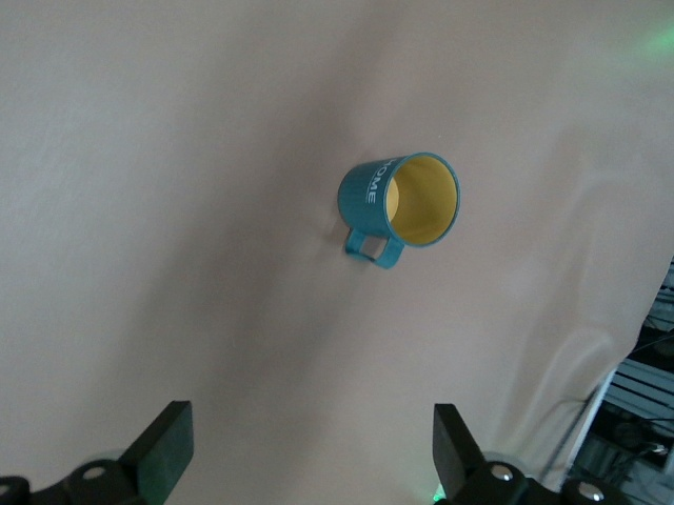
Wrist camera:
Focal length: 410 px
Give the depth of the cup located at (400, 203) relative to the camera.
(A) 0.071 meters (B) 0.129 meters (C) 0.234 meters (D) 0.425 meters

D

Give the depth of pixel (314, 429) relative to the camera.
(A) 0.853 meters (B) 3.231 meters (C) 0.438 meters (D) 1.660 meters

C

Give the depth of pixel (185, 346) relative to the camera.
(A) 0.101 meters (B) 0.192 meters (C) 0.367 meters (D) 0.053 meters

C

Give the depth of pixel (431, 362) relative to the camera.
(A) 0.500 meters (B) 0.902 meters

A

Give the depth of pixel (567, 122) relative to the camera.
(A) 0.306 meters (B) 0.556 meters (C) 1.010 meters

B

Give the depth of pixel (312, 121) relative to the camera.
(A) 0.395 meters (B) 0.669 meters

A

